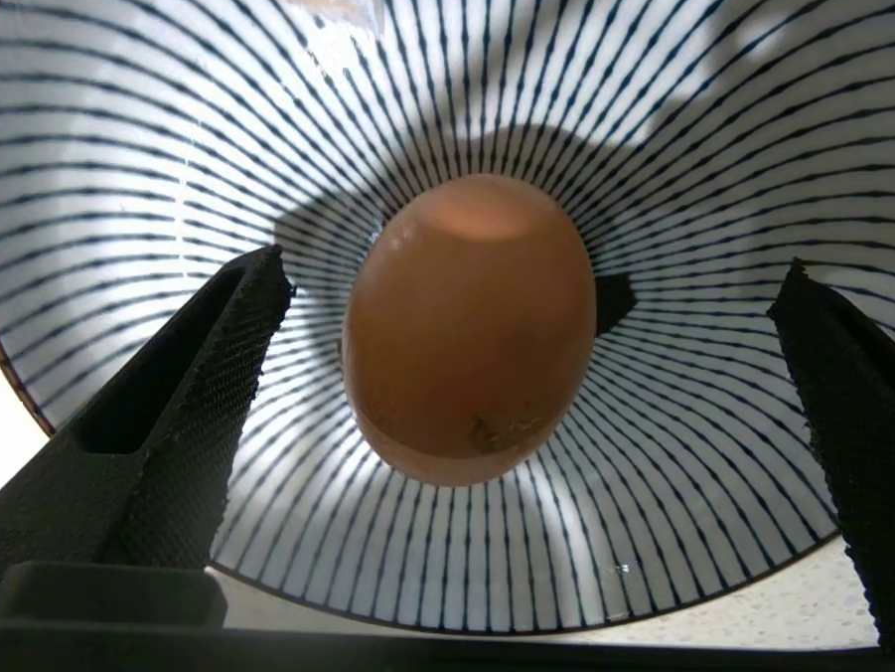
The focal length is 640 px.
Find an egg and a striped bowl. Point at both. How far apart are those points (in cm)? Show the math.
Egg: at (468, 329), depth ≈ 10.4 cm
Striped bowl: at (824, 154), depth ≈ 11.3 cm
Offset across the image ≈ 7.0 cm
Depth offset = 11.3 − 10.4 = 0.9 cm
Distance = √(offset across the image² + depth offset²) = √(7.0² + 0.9²) = 7.1 cm
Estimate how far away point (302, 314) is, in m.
0.147
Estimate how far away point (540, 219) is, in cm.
10.6
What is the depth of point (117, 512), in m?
0.069
